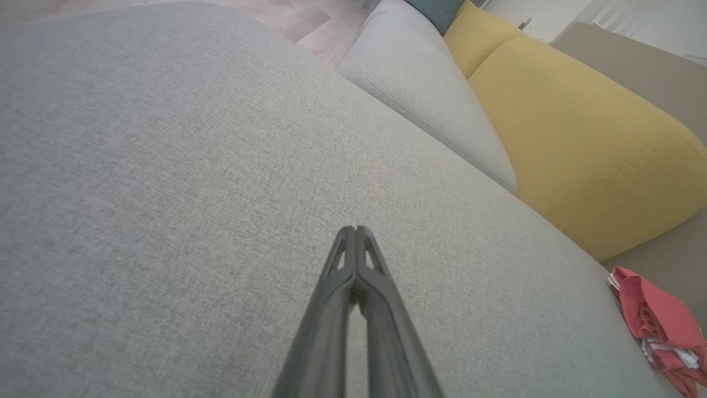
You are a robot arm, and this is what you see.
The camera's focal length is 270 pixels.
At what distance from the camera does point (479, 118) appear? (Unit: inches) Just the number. 32.3
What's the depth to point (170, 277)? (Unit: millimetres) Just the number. 134
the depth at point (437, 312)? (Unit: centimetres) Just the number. 20.9
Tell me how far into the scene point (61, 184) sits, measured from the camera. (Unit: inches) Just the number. 5.1
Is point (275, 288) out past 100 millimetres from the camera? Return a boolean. True
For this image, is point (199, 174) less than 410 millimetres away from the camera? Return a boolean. True
